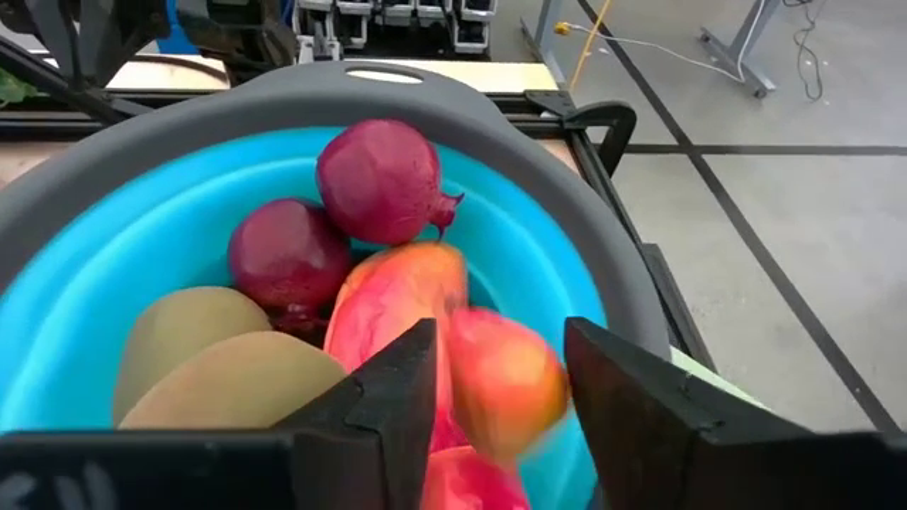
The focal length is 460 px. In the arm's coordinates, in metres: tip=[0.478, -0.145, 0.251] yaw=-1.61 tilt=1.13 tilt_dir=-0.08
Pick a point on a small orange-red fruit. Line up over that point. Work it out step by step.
Small orange-red fruit: pixel (499, 381)
Where the gripper would land: (499, 336)
Offset right in the picture ~ -0.002 m
Offset up in the picture ~ -0.016 m
Picture right, in the arm's axes = (cos(yaw), sin(yaw)) = (cos(-1.61), sin(-1.61)) = (-0.039, -0.999)
Picture up, in the arm's axes = (-sin(yaw), cos(yaw)) = (0.999, -0.039)
Move = offset right * picture right + offset up * picture up = -0.002 * (-0.039, -0.999) + (-0.016) * (0.999, -0.039) = (-0.016, 0.003) m
Goal = tip + move = (0.478, -0.145) + (-0.016, 0.003) = (0.462, -0.142) m
Length of the move = sqrt((-0.016)**2 + 0.003**2) = 0.016 m
Lined up before moving (within 0.02 m)? 0.016 < 0.02, so yes
